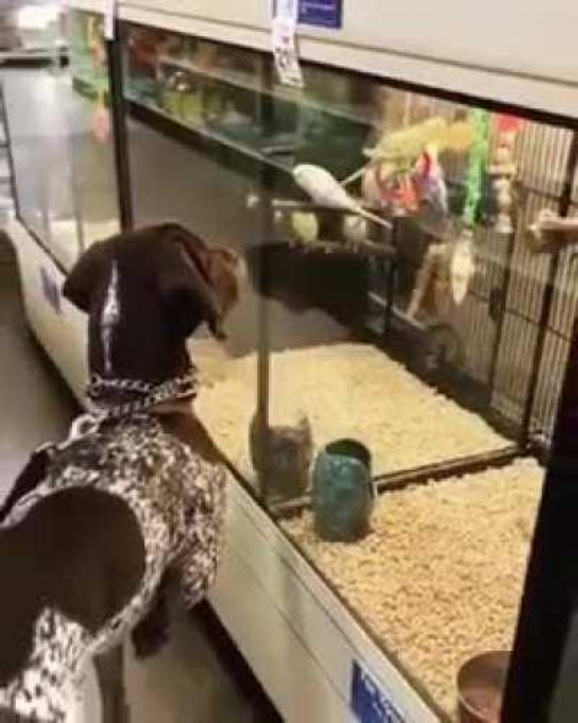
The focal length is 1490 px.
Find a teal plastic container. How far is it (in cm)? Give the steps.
Location: (343, 492)
Endpoints: (341, 541), (344, 440)
Span in the image = sqrt((344 - 341)^2 + (541 - 440)^2) = 101 px
Physical span: about 14.0 cm
Distance = focal length * physical span / span in the image = 1490 * 14.0 / 101 = 206.5 cm
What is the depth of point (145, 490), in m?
1.745
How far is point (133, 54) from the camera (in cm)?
236.6
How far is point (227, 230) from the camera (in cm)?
226.0
